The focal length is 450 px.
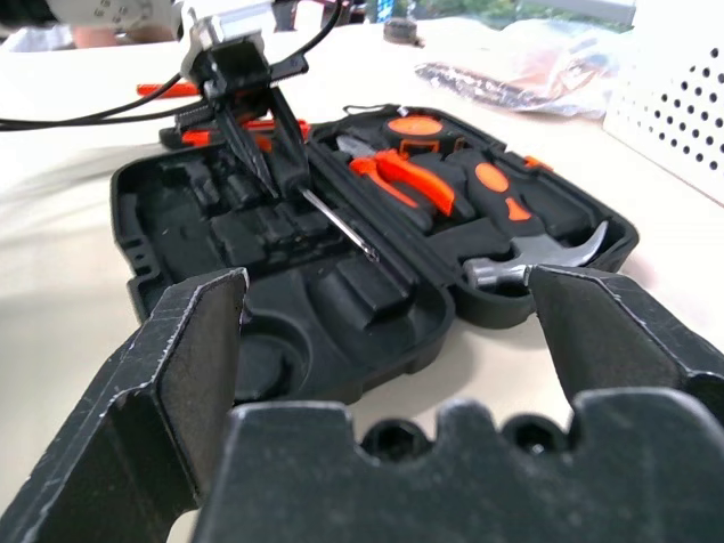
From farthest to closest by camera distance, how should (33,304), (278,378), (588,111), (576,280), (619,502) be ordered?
(588,111)
(33,304)
(278,378)
(576,280)
(619,502)

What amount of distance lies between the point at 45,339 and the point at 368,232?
189mm

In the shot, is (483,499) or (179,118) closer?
(483,499)

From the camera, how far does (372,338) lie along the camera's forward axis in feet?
0.760

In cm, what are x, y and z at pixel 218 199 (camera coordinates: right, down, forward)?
(-9.9, -5.0, 31.0)

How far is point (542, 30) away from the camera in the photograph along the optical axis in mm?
592

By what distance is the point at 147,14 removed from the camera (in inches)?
11.07

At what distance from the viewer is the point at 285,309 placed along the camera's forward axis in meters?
0.231

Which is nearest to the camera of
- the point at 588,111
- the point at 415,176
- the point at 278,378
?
the point at 278,378

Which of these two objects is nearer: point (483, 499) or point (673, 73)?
point (483, 499)

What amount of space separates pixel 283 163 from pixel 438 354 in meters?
0.172

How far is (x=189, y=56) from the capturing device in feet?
0.983

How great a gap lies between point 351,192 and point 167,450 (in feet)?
0.871

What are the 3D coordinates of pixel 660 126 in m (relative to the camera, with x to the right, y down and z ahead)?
(0.279, -0.136, 0.418)

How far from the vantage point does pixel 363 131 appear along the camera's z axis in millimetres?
393

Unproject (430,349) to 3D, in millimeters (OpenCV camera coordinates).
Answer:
(33, 37, 217)

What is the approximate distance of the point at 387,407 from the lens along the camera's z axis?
0.695 feet

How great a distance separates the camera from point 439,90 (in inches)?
22.44

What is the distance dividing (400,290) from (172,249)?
0.144 m

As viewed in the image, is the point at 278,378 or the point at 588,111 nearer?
the point at 278,378

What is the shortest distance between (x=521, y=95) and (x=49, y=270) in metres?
0.461

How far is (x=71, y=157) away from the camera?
377 mm

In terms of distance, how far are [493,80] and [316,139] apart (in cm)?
24.6
